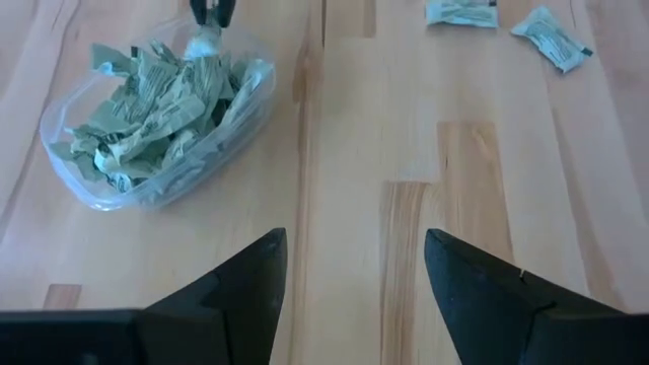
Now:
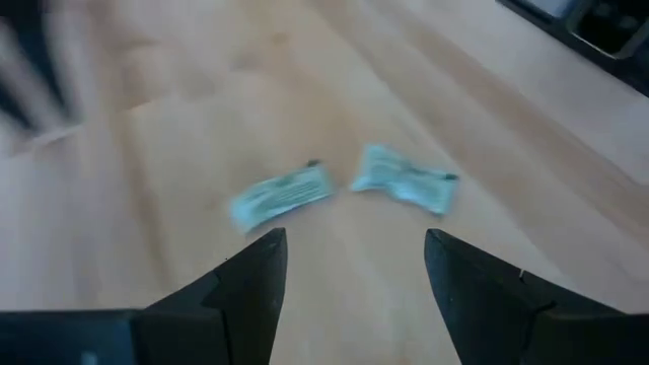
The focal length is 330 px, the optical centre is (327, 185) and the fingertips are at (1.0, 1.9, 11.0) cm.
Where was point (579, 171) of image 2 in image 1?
out of view
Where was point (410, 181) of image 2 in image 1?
[556, 40]
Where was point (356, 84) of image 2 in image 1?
out of view
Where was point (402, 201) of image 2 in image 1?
[541, 53]
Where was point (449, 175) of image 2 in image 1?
[586, 50]
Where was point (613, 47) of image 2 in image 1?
out of view
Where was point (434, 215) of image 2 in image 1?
[558, 71]
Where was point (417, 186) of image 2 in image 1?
[559, 45]
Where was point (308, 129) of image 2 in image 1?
out of view
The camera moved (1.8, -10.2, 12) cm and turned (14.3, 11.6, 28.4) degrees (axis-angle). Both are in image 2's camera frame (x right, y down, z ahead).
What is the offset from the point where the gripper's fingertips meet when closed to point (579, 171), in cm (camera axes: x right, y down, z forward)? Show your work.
In image 1: out of view, so can't triangulate
Depth ≈ 19.5 cm
Right of the camera ≈ 15.1 cm
Down from the camera ≈ -0.8 cm
Offset = (right, down, depth) − fingertips = (15.1, -0.8, 19.5) − (1.0, 1.9, 11.0) = (14.1, -2.7, 8.5) cm
Would closing now pinch that exact spot? no
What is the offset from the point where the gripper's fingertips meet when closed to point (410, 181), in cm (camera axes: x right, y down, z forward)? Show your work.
In image 1: (556, 40)
Lens distortion: small
Corrected for the turn = (556, 40) rotated by (-14.3, -11.6, -28.4) degrees = (396, 76)
Shift in y = 76 − 181 = -105 px
Pixels from centre = 76 − 185 = -109 px
Depth = (focal length × move down − pixels from centre × move ahead) / shift = (330 × (-10.2) − (-109) × 12) / (-105) = (-3366 − (-1308)) / (-105) = -2058 / (-105) = 19.6 cm
Right of the camera = (x − centre x) × depth / focal length = (410 − 327) × 19.6 / 330 = 4.9 cm
Down from the camera = (y − centre y) × depth / focal length = (181 − 185) × 19.6 / 330 = -0.2 cm
Offset = (right, down, depth) − fingertips = (4.9, -0.2, 19.6) − (1.0, 1.9, 11.0) = (3.9, -2.1, 8.6) cm
Would closing now pinch that exact spot? no
